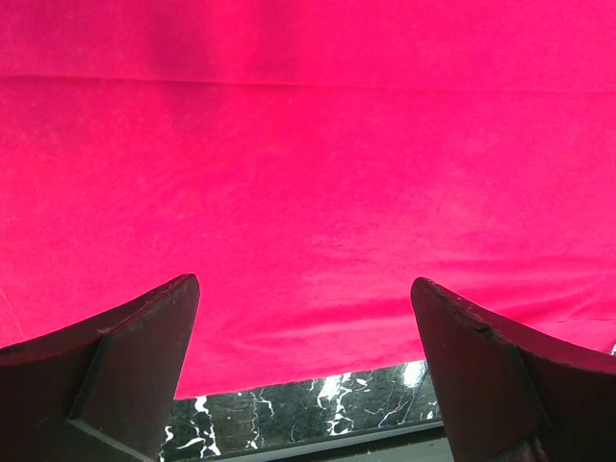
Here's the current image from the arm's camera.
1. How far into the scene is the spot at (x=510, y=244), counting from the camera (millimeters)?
Roughly 297 millimeters from the viewpoint.
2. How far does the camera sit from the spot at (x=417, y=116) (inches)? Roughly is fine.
It's 9 inches away.
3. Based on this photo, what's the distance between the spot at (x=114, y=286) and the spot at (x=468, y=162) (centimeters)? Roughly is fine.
Best guess: 24 centimeters.
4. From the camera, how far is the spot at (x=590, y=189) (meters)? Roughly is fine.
It's about 0.29 meters away.
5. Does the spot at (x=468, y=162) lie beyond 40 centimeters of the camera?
Nope
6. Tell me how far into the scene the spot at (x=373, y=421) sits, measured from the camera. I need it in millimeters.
382 millimeters from the camera.
